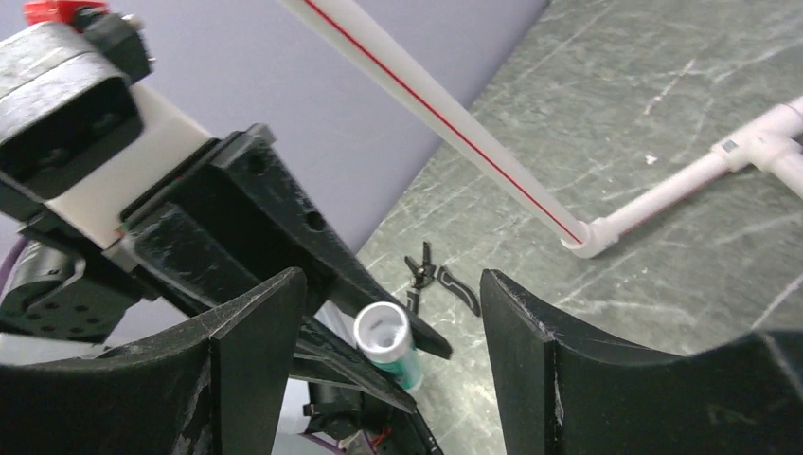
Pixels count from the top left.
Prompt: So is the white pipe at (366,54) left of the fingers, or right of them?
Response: left

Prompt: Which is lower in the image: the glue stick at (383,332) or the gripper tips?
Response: the glue stick at (383,332)

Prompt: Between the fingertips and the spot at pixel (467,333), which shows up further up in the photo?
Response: the fingertips

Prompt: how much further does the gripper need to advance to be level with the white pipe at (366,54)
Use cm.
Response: roughly 13.7 cm

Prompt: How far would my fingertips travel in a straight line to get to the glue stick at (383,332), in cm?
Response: roughly 2.1 cm

